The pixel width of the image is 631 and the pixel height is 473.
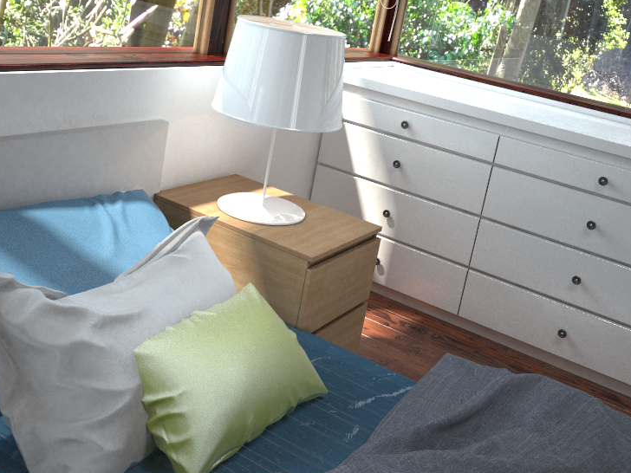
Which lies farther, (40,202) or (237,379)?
(40,202)

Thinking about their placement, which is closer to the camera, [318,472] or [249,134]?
[318,472]

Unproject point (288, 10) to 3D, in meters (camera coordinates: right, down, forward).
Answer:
(-0.11, -0.90, 2.95)

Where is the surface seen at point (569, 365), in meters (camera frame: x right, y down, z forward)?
(0.94, 0.47, 2.88)

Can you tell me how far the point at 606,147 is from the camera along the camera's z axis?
2600 millimetres

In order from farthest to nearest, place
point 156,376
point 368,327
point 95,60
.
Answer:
point 368,327
point 95,60
point 156,376

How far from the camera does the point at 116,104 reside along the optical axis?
2147mm

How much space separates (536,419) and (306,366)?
1.67ft

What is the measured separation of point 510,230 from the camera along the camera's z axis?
2.85 m

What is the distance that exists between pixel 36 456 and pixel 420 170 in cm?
192

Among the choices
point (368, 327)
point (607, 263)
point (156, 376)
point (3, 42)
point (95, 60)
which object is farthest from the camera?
point (368, 327)

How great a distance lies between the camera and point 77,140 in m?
2.02

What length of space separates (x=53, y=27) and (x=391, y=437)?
1.39 m

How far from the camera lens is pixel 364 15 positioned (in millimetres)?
3480

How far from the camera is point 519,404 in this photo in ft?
5.76

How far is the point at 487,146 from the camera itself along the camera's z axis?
282cm

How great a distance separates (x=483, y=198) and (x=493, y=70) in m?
0.88

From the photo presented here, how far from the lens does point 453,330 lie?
3.05 meters

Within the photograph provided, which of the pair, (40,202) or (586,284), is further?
(586,284)

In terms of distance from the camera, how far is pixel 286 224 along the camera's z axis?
7.56ft

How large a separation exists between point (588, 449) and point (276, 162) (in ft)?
5.68

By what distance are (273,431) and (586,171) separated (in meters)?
1.55

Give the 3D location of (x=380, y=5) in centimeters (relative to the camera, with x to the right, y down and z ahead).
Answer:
(32, -113, 359)
